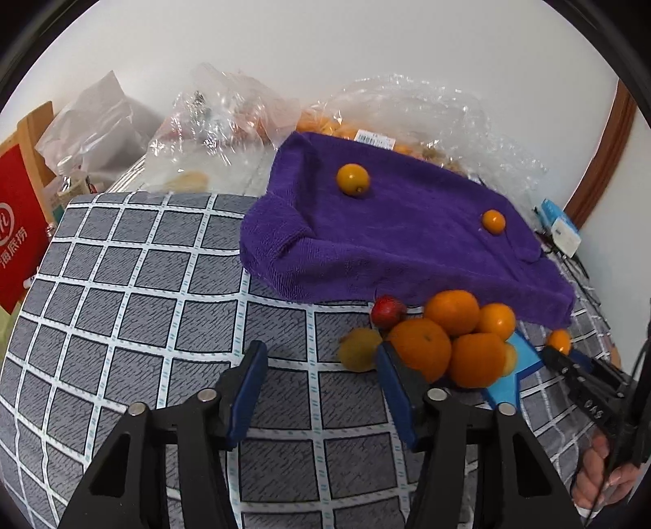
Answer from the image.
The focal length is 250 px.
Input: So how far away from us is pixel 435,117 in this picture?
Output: 32.3 cm.
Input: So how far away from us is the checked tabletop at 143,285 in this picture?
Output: 13.8 cm.
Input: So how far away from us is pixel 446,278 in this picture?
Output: 15.1 cm.
